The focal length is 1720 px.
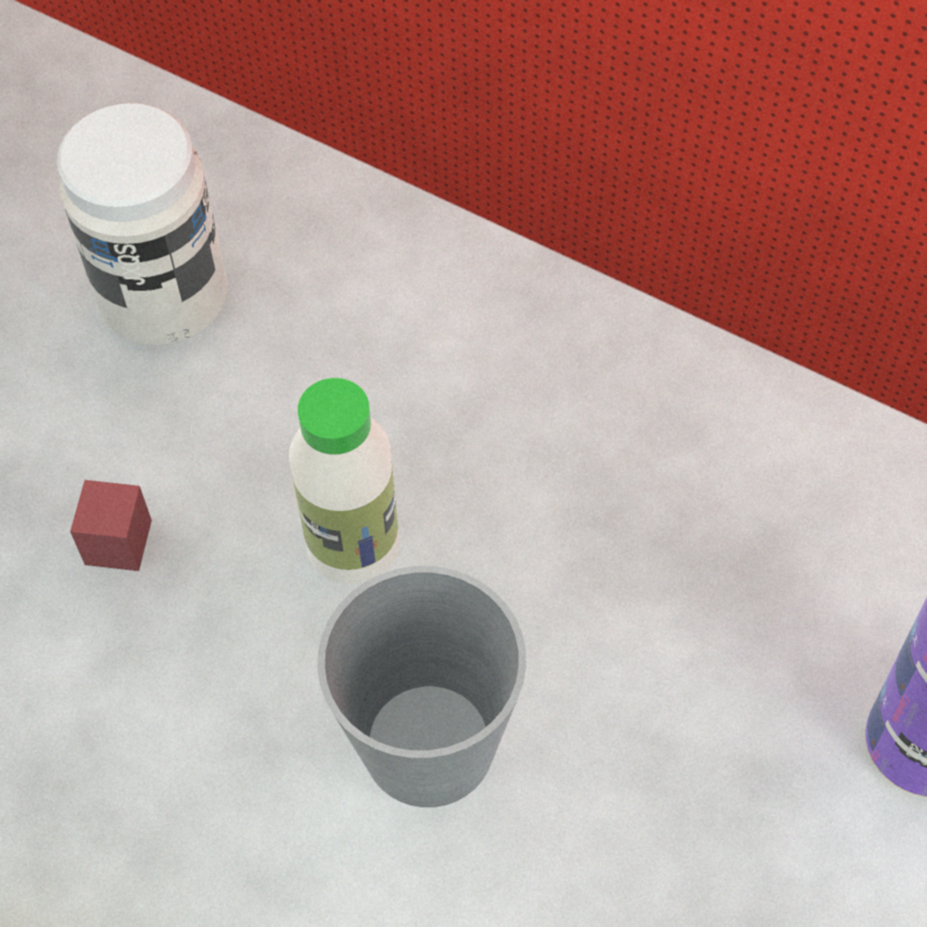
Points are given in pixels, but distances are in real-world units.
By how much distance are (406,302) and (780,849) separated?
1.098 feet

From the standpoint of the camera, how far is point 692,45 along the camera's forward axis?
109.7 cm

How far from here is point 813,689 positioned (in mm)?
778

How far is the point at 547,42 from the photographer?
1.170 meters

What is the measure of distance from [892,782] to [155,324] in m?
0.412

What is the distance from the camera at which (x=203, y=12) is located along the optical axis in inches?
53.63

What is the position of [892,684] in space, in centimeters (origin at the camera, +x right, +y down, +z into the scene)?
(17.7, 9.1, 71.1)

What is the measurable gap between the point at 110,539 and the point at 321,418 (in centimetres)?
13.6

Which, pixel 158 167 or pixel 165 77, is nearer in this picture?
pixel 158 167

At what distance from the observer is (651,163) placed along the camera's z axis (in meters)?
1.210

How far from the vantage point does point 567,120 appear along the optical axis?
4.009 feet

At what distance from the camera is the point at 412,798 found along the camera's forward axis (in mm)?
738

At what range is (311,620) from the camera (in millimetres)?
799

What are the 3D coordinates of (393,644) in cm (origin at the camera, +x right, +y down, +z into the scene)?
(-3.0, 7.8, 74.4)

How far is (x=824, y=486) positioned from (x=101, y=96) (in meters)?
0.455

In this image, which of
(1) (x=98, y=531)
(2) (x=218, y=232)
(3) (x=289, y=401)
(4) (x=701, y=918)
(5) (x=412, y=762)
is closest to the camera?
(5) (x=412, y=762)

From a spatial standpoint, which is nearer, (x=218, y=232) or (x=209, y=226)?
(x=209, y=226)

